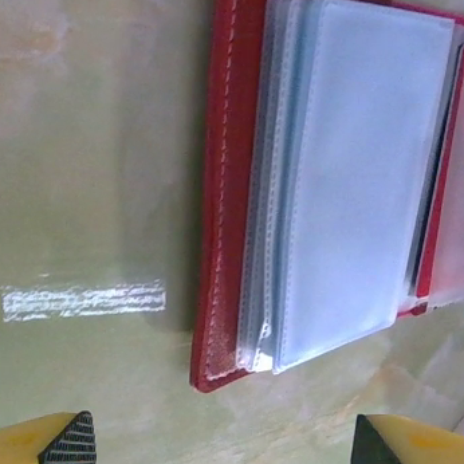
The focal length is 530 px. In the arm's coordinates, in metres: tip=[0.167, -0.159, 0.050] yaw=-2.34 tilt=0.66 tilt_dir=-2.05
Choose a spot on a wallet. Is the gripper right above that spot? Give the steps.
Wallet: at (372, 156)
Going straight down, the gripper lands at: (120, 319)
Error right in the image: about 0.070 m
Error up in the image: about 0.036 m
Image right, in the arm's axes = (cos(yaw), sin(yaw)) = (cos(-2.34), sin(-2.34)) = (-0.696, -0.718)
Image up, in the arm's axes = (-sin(yaw), cos(yaw)) = (0.718, -0.696)
Move = error right * image right + error up * image up = 0.070 * (-0.696, -0.718) + 0.036 * (0.718, -0.696) = (-0.023, -0.075) m
Target = tip + move = (0.167, -0.159) + (-0.023, -0.075) = (0.144, -0.234) m
Length of the move = sqrt((-0.023)^2 + (-0.075)^2) = 0.078 m
Lined up (within 0.02 m)? 0.078 >= 0.02, so no
